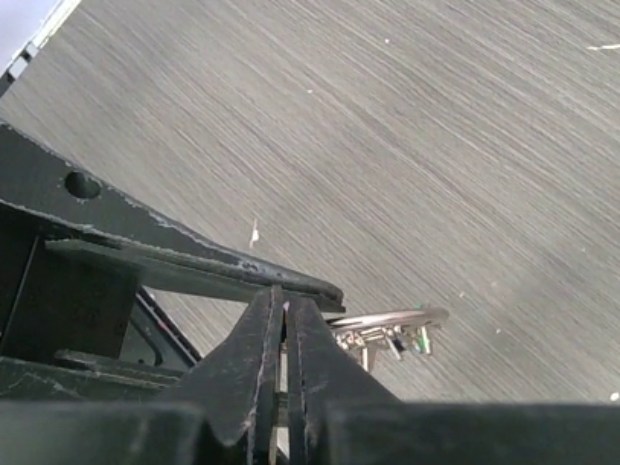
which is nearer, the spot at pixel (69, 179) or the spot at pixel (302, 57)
the spot at pixel (69, 179)
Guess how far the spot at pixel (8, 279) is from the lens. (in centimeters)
16.3 centimetres
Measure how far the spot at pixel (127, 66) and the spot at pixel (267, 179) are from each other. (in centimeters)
18.8 centimetres
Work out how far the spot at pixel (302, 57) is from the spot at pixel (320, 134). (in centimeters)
7.2 centimetres
